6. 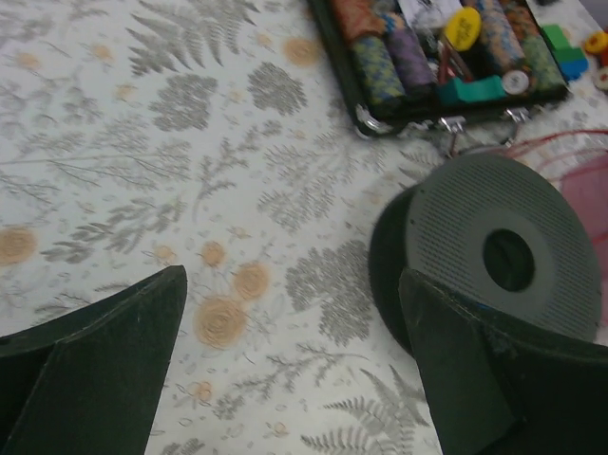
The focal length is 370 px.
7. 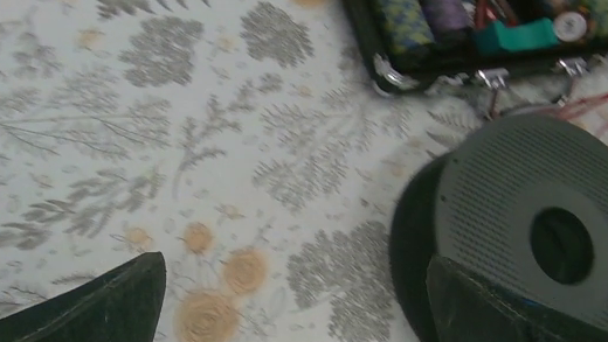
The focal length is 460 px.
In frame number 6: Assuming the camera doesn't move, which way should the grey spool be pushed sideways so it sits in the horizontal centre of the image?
left
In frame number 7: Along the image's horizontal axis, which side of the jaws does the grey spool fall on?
right
